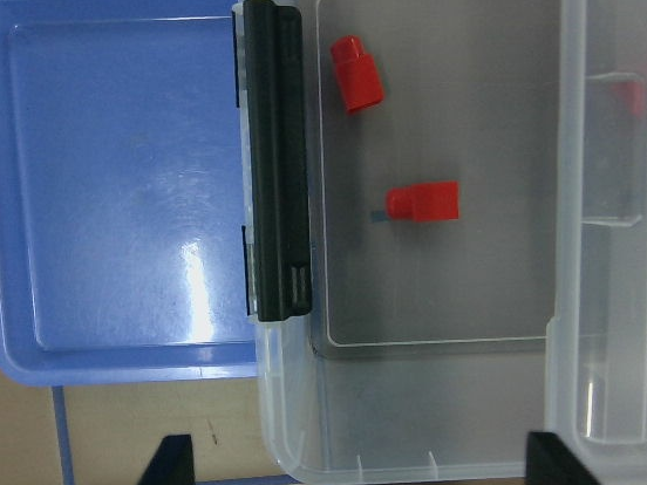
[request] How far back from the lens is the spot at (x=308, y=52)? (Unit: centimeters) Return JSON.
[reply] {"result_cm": 46.1}
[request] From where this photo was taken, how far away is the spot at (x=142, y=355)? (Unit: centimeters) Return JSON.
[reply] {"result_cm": 47.8}
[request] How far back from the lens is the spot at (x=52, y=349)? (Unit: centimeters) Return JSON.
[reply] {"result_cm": 48.3}
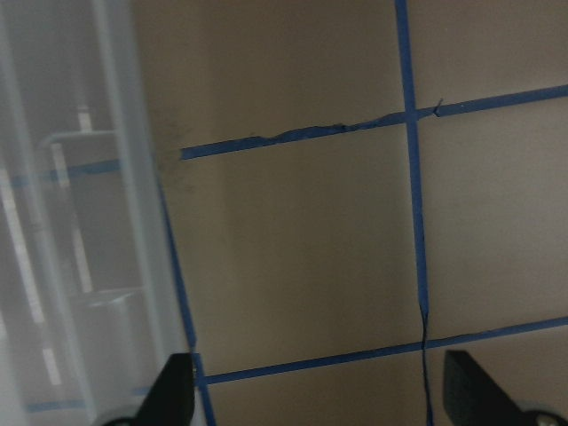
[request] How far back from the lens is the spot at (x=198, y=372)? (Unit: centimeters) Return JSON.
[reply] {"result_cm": 43.3}
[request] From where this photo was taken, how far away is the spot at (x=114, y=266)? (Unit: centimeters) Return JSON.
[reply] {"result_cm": 39.8}
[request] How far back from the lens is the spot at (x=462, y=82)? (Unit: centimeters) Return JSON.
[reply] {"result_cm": 36.4}
